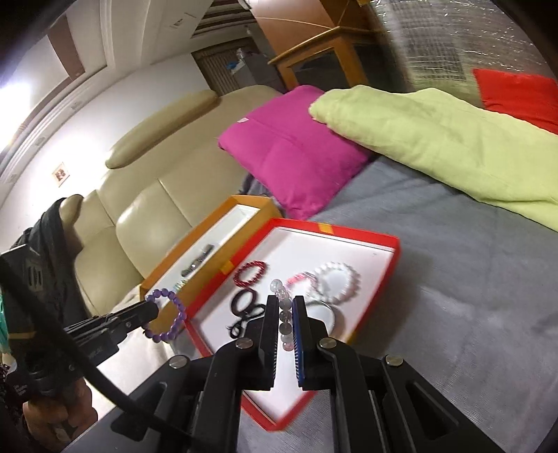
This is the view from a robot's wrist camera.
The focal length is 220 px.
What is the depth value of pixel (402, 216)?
31 centimetres
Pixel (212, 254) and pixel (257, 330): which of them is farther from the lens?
pixel (212, 254)
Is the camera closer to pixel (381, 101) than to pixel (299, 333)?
no
